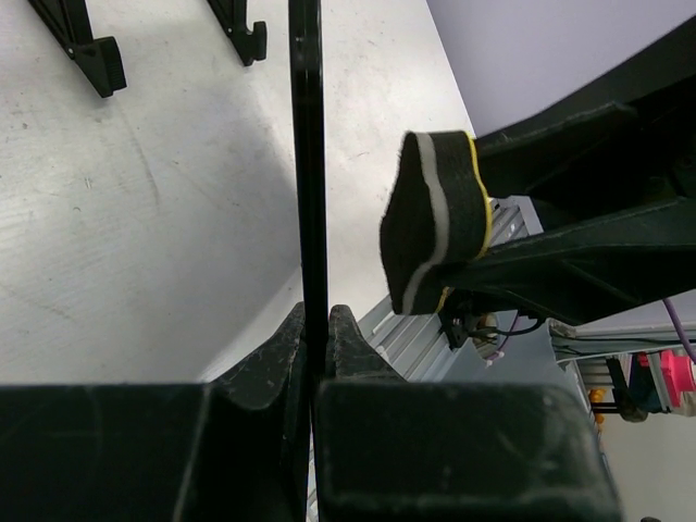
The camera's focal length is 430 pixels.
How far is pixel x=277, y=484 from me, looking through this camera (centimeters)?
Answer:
Pixel x=277, y=484 sits about 7 cm away.
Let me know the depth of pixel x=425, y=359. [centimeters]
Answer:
It's 52 cm away.
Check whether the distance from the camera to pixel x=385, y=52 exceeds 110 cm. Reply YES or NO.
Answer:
NO
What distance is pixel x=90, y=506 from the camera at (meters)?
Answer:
Close to 0.03 m.
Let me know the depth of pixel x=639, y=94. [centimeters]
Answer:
That's 14 cm.
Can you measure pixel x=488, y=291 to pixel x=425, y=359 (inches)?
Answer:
Around 15 in.
